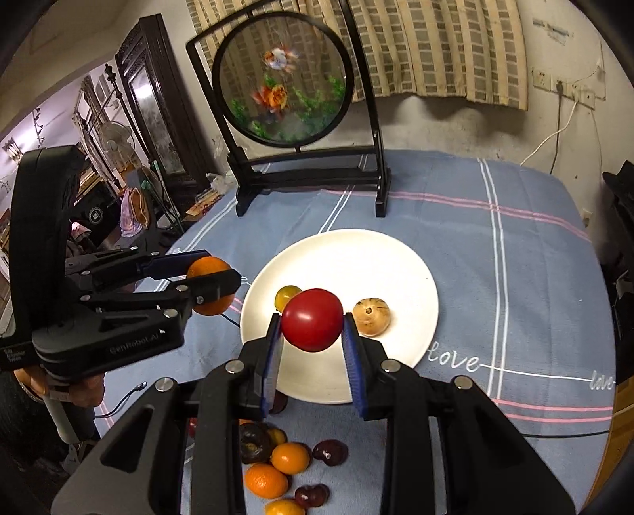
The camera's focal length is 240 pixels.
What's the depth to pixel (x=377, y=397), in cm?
7 cm
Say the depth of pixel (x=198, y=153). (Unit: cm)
140 cm
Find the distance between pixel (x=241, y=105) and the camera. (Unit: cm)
42 cm
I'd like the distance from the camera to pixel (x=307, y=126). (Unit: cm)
42 cm
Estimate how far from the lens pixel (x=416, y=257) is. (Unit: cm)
30 cm
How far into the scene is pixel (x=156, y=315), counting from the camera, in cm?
9 cm
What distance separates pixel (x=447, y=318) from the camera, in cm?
26 cm
